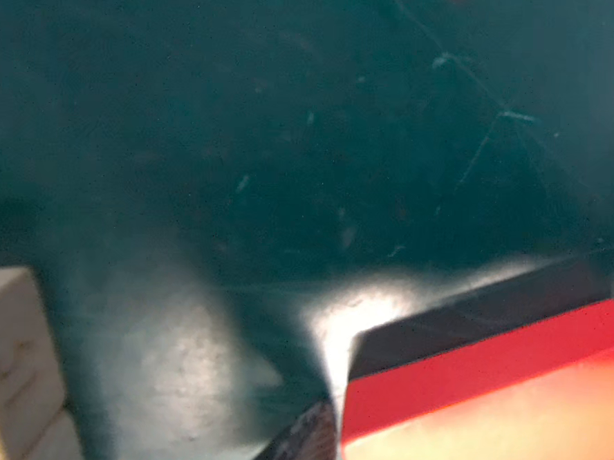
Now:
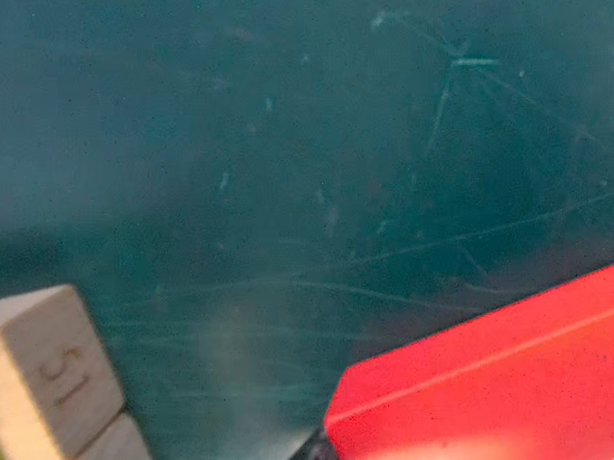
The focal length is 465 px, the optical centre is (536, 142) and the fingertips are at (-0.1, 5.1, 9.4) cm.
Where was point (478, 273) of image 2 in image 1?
[474, 302]
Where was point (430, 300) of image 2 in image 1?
[423, 323]
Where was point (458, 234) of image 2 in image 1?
[465, 266]
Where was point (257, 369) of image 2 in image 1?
[230, 373]
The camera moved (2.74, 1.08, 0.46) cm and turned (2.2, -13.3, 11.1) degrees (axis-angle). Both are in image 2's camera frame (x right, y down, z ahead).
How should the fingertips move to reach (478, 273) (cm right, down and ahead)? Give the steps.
Match in image 1: (474, 302)
Lens distortion: small
With the camera's turn undone = (474, 302) rotated by (-2.2, 13.3, -11.1) degrees = (616, 321)
Disparity in x = 616 - 478 = 138 px
Pixels from centre = 616 - 536 = 80 px
Depth = (focal length * move right - pixels from centre * move ahead) / disparity = (465 * 2.74 - 80 * 0.46) / 138 = (1274.1 - 36.8) / 138 = 1237.3 / 138 = 9.0 cm
Right of the camera ≈ -1.1 cm
Down from the camera ≈ 2.3 cm
From the fingertips = (right, down, depth) - fingertips = (-1.1, 2.3, 9.0) - (-0.1, 5.1, 9.4) = (-1.0, -2.8, -0.4) cm
Would closing now pinch that exact spot? no
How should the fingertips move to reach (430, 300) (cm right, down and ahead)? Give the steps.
Match in image 1: (423, 323)
Lens distortion: small
With the camera's turn undone = (423, 323) rotated by (-2.2, 13.3, -11.1) degrees = (570, 348)
Disparity in x = 570 - 430 = 140 px
Pixels from centre = 570 - 536 = 34 px
Depth = (focal length * move right - pixels from centre * move ahead) / disparity = (465 * 2.74 - 34 * 0.46) / 140 = (1274.1 - 15.64) / 140 = 1258.46 / 140 = 9.0 cm
Right of the camera ≈ -2.0 cm
Down from the camera ≈ 2.8 cm
From the fingertips = (right, down, depth) - fingertips = (-2.0, 2.8, 9.0) - (-0.1, 5.1, 9.4) = (-1.9, -2.3, -0.4) cm
Would closing now pinch that exact spot? no
